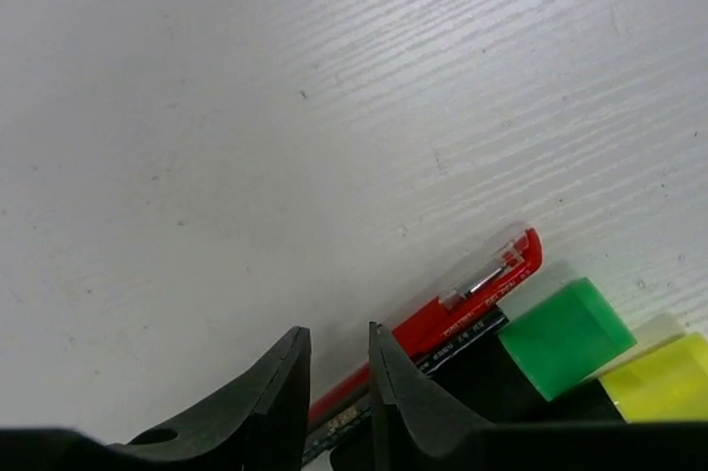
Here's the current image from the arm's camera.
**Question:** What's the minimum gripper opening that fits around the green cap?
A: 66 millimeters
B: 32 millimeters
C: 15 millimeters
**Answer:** B

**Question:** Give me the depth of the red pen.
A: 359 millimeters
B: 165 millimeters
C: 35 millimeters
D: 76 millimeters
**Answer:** B

